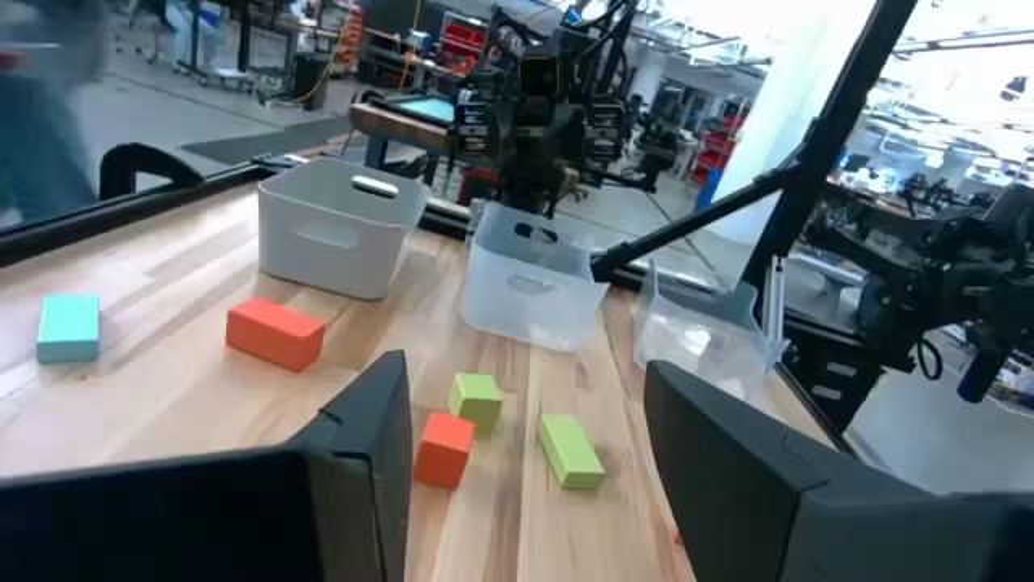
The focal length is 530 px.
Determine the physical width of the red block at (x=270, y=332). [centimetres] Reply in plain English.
The span of the red block at (x=270, y=332) from edge to edge is 3.8 cm.
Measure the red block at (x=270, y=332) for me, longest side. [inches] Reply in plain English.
Judging from the image, the red block at (x=270, y=332) is about 2.7 in long.
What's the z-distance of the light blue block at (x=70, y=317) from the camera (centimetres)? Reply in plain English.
The range from the camera to the light blue block at (x=70, y=317) is 33.5 cm.
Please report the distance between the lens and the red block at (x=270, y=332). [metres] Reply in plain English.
The range from the camera to the red block at (x=270, y=332) is 0.371 m.
